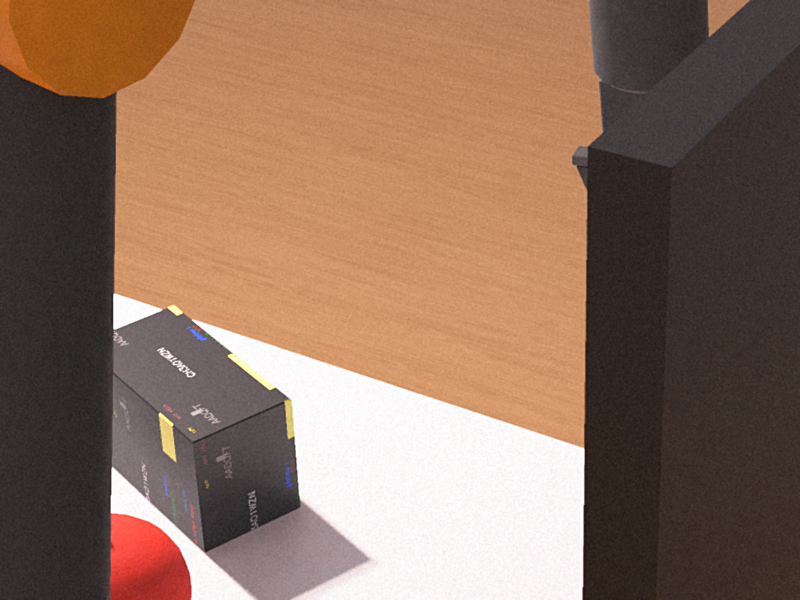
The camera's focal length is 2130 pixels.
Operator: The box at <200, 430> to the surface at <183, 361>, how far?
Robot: The Euclidean distance from the box at <200, 430> to the surface at <183, 361> measures 0.067 m.
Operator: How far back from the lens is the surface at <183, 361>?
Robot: The surface at <183, 361> is at a depth of 1.174 m.
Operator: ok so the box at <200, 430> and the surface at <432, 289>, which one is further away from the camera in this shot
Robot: Measured from the camera, the farther of the box at <200, 430> and the surface at <432, 289> is the surface at <432, 289>.
